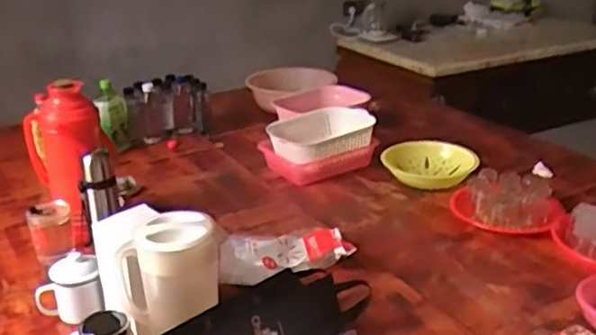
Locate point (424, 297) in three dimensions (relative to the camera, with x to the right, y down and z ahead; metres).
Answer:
(0.245, 0.252, 1.234)

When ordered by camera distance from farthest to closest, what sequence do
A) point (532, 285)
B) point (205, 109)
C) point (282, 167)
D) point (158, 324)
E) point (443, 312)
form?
point (205, 109) → point (282, 167) → point (532, 285) → point (443, 312) → point (158, 324)

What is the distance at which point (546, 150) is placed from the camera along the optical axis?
1.924 meters

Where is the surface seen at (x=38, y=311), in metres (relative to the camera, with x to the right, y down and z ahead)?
(-0.483, 0.267, 1.184)

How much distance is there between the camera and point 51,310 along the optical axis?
1173 millimetres

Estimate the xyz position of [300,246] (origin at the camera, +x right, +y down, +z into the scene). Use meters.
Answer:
(0.005, 0.165, 1.333)

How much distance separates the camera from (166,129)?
6.927 ft

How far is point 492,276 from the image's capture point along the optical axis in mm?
1333

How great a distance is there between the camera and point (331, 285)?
1060 millimetres

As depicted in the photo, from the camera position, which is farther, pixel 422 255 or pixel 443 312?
pixel 422 255

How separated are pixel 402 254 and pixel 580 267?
373 mm

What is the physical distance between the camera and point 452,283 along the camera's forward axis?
129.6cm

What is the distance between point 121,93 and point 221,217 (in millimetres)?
705

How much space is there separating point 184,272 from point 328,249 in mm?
419

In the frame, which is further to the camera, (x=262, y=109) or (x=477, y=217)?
(x=262, y=109)

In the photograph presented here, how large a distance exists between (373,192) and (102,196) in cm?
72.5

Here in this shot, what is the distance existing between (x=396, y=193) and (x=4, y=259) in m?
0.971

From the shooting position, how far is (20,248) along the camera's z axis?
55.73 inches

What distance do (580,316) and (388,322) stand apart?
13.95 inches

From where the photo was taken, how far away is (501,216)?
151.2cm

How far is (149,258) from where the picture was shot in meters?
0.968

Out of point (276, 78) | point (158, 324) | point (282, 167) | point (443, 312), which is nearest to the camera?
point (158, 324)
